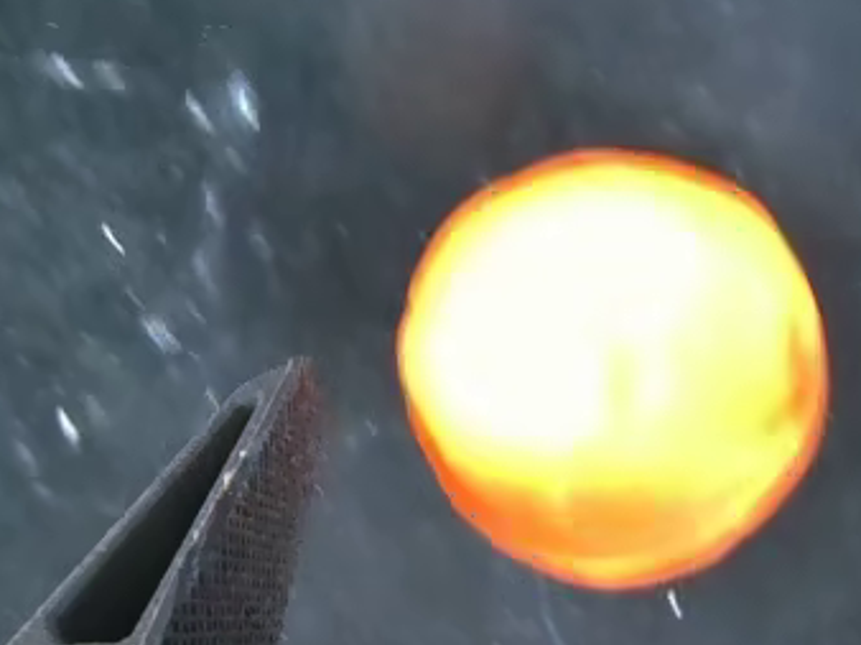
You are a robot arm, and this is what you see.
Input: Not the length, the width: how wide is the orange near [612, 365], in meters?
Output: 0.062 m.
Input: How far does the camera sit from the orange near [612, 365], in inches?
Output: 4.3 in.
